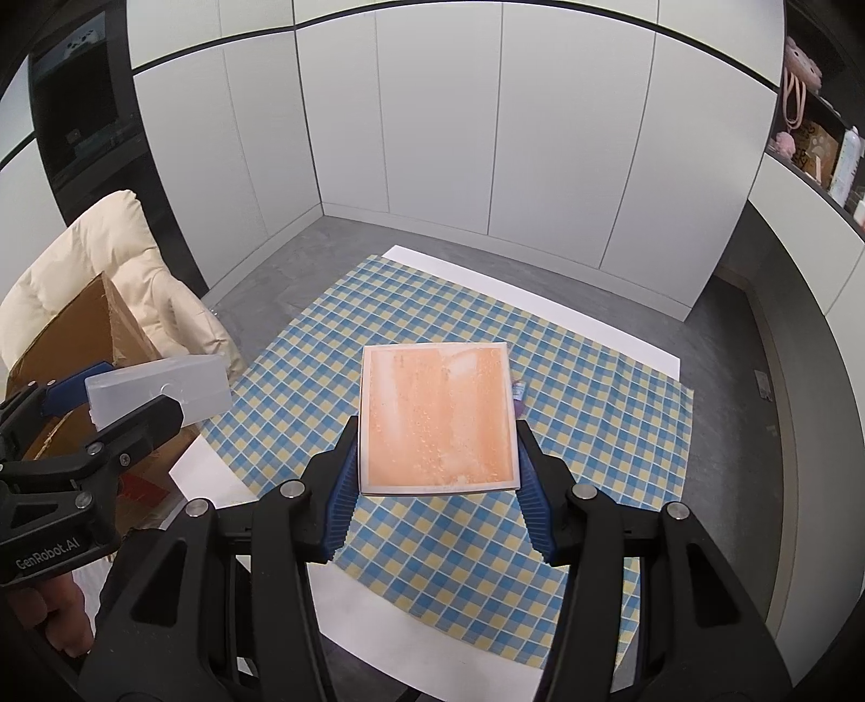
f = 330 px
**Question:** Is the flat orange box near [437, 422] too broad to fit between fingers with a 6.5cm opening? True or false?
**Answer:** False

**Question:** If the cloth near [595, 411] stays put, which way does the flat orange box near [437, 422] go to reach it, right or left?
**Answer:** right

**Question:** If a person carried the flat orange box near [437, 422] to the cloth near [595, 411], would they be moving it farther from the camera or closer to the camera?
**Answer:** farther

